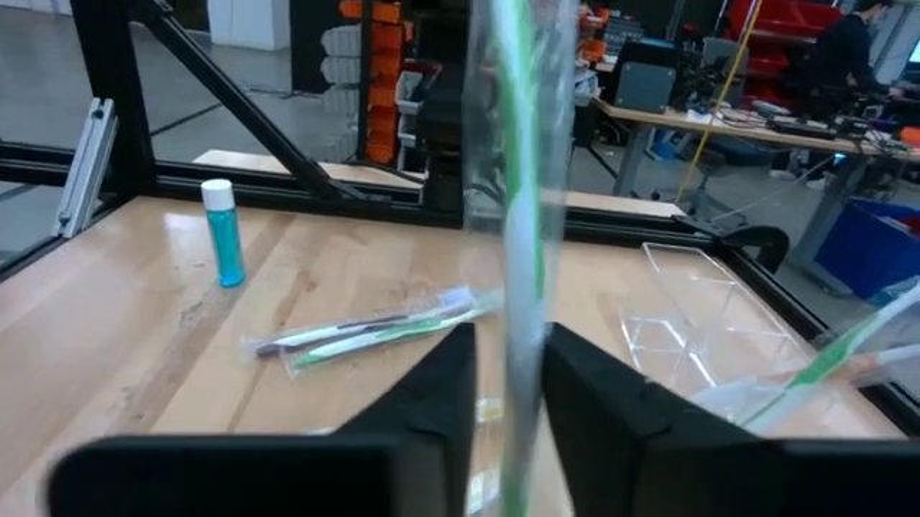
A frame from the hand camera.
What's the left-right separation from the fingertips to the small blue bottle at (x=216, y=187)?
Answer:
20.9 cm left or so.
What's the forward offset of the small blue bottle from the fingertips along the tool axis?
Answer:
About 27.3 cm along the axis.
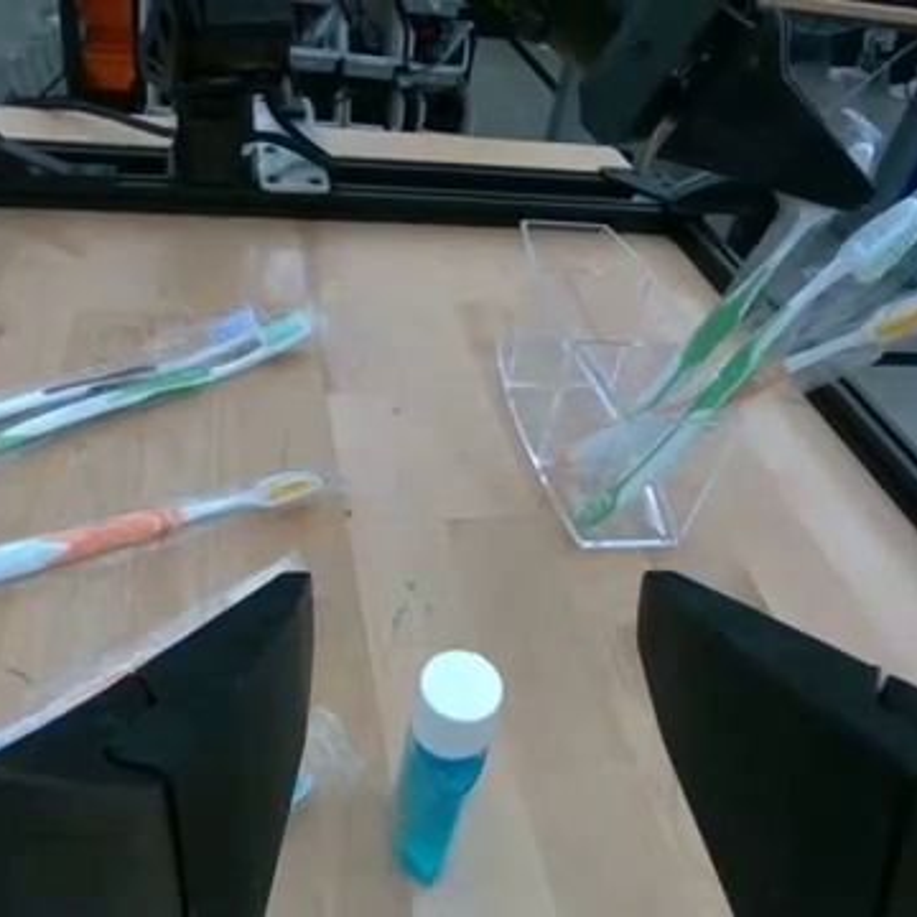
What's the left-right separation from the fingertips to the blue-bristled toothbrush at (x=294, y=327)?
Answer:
6.9 cm left or so.
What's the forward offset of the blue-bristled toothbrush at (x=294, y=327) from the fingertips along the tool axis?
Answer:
About 37.3 cm along the axis.
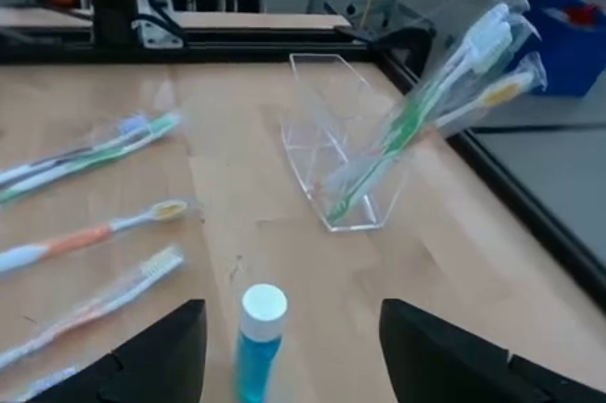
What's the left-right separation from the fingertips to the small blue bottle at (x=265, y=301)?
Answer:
0.3 cm left or so.
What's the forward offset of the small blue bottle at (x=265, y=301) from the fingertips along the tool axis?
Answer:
About 9.6 cm along the axis.
